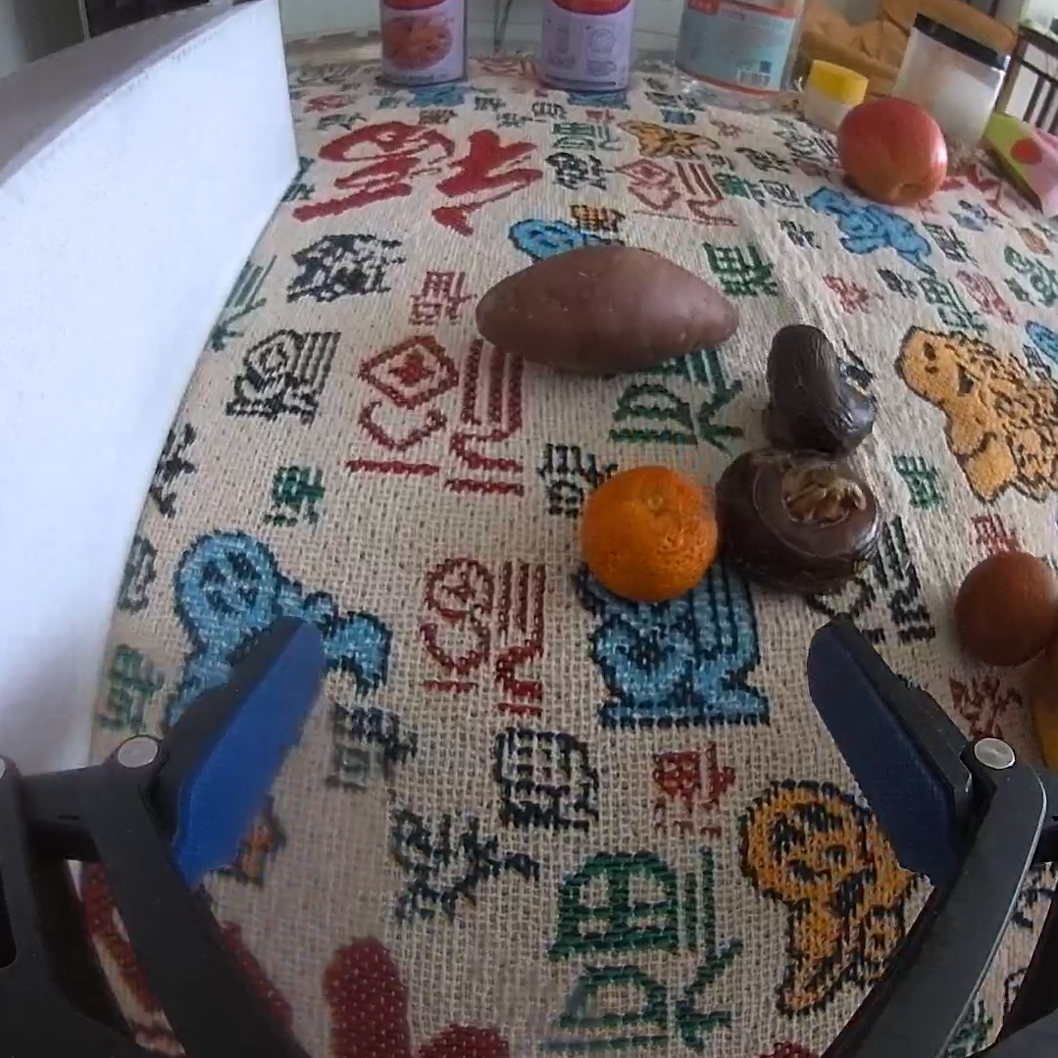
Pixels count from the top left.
> To crop away whatever lies beyond the small brown round fruit near (1010,598), on the side opposite the reddish-brown sweet potato, which edge of the image would you trim, right or left?
right
> If this photo were flipped left to right, would the reddish-brown sweet potato appear to the left or right of the small brown round fruit near (1010,598)?
right
> If you slide a card upward over the picture from the bottom, which of the red apple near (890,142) or the reddish-brown sweet potato disappears sooner?
the reddish-brown sweet potato
> To guide a person at the camera from the small orange tangerine near (650,531) to the red apple, do I say go right or left?
right
> If something moved straight from the lens to each object at the same pace, which trip, to the red apple or the small brown round fruit near (1010,598), would be slower?
the red apple
> If the camera may only move in a straight line, which of the red apple or the small orange tangerine near (650,531) is the shorter trip to bump?
the small orange tangerine
